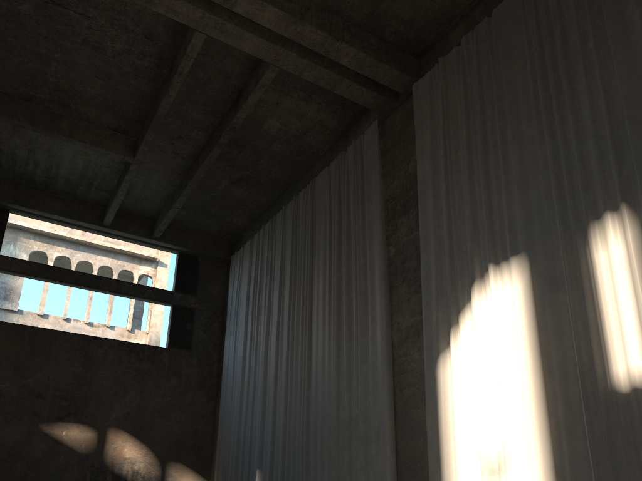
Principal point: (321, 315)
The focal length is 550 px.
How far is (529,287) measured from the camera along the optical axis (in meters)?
7.03

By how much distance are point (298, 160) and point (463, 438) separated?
8618 millimetres

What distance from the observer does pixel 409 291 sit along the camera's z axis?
947 centimetres

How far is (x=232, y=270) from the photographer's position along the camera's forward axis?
17.0 meters

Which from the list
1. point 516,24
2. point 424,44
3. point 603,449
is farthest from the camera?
point 424,44

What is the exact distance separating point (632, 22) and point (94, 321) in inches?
1591

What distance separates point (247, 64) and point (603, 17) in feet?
20.9

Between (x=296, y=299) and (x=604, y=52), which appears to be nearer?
(x=604, y=52)

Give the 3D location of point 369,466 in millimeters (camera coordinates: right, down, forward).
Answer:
(818, 2551, 9277)

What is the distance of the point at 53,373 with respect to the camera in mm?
14371

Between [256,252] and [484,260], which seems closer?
[484,260]

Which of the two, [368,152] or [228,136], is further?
[228,136]

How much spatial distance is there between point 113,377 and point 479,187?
11.2m

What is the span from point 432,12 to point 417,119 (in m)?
1.77

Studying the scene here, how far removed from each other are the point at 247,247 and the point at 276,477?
23.4 ft

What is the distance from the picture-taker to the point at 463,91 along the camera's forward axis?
8.91 meters

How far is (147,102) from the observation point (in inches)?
465

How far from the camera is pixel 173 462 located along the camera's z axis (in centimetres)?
1533

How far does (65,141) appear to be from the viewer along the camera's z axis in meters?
13.1

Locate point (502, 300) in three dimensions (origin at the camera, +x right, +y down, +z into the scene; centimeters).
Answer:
(245, -19, 744)

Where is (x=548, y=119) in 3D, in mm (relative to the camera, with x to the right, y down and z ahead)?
(3013, -2589, 7284)

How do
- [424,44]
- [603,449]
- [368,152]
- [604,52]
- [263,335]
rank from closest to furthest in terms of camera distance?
[603,449] → [604,52] → [424,44] → [368,152] → [263,335]

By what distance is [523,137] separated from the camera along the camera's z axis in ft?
25.1
